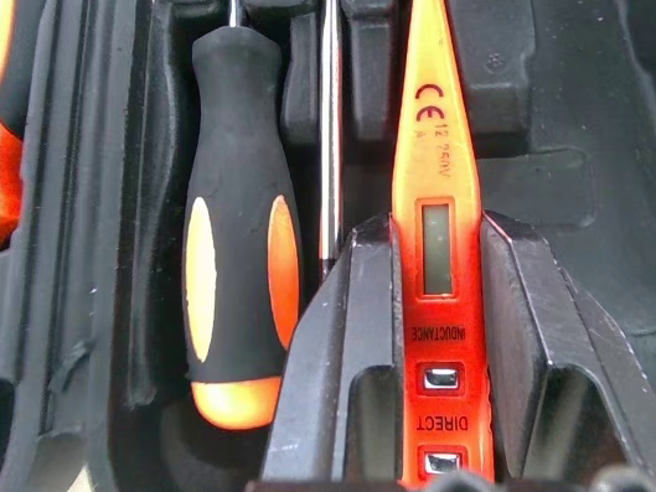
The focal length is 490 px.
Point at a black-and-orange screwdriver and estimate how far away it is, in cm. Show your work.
Position in the image: (241, 295)
Edge pixels: (192, 167), (287, 167)
Span in the image = 287 - 192 = 95 px
Physical span: about 1.9 cm
Distance from the camera = focal length * physical span / span in the image = 490 * 1.9 / 95 = 9.8 cm
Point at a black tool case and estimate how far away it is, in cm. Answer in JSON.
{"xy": [629, 97], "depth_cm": 12.0}
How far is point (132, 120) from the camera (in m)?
0.101
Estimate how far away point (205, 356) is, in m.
0.091
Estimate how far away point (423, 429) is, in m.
0.086
